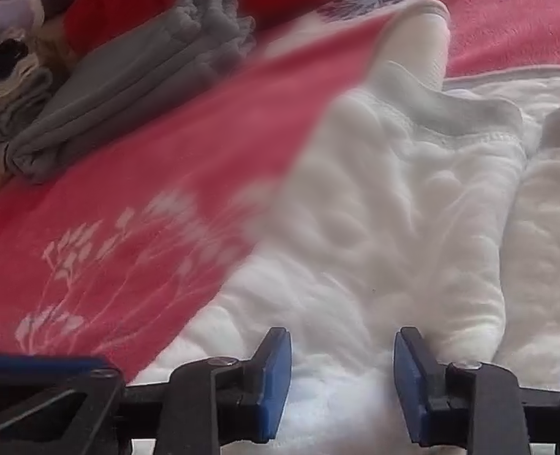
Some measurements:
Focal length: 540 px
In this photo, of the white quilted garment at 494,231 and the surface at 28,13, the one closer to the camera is the white quilted garment at 494,231.
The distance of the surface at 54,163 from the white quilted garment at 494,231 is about 17.2 inches.
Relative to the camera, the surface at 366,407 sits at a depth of 4.7 inches.
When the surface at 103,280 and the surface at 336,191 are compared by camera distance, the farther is the surface at 103,280.
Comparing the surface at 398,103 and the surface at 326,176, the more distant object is the surface at 398,103.
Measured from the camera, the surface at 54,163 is 19.0 inches away.
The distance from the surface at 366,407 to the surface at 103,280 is 9.1 inches.
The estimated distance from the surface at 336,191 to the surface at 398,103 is 2.4 inches.
